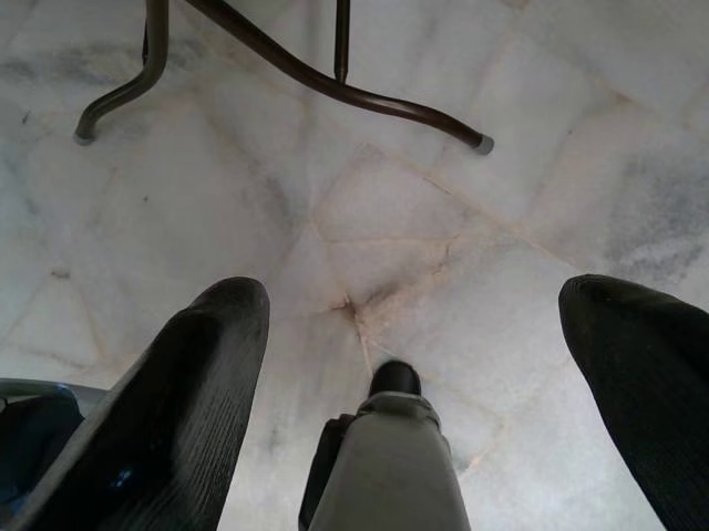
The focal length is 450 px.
Q1. What's the camera depth reading for the pale floor at <366, 188>? A rough figure will do. Say it as you would aloud.
A1. sixty-seven centimetres

Q2. When you look at this photo, can you tell me which of the two, point <73, 444> or point <480, 254>, is positioned farther away from the camera that took it?
A2. point <480, 254>

Q3. Please tell me the depth of point <222, 248> as seen from the camera. A rough figure will do. Say it as you would aloud.
A3. sixty-nine centimetres

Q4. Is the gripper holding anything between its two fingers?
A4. No, there is nothing held between the two fingers.

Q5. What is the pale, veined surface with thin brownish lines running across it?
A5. It is a floor that looks like marble or stone pieces fitted together.

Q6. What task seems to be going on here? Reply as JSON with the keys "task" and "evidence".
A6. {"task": "unclear; no handling of an object is visible", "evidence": "the open gripper points down at a bare patch of floor"}

